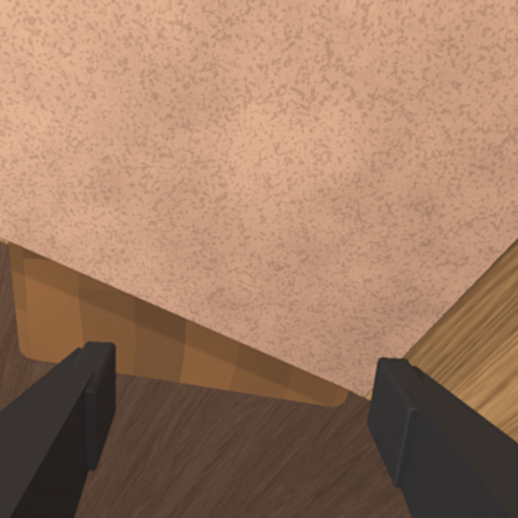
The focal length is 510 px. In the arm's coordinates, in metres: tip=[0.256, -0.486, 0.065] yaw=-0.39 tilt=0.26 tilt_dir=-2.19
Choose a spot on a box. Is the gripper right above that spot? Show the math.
Box: pixel (271, 158)
Where the gripper would land: (253, 188)
Error right in the picture ≈ 0.007 m
Error up in the picture ≈ 0.016 m
Picture right, in the arm's axes = (cos(yaw), sin(yaw)) = (cos(-0.39), sin(-0.39)) = (0.925, -0.380)
Picture up, in the arm's axes = (-sin(yaw), cos(yaw)) = (0.380, 0.925)
Move = error right * picture right + error up * picture up = 0.007 * (0.925, -0.380) + 0.016 * (0.380, 0.925) = (0.013, 0.012) m
New position = tip + move = (0.256, -0.486) + (0.013, 0.012) = (0.269, -0.474) m
Length of the move = sqrt(0.013^2 + 0.012^2) = 0.018 m
Lined up (within 0.02 m)? 0.018 < 0.02, so yes
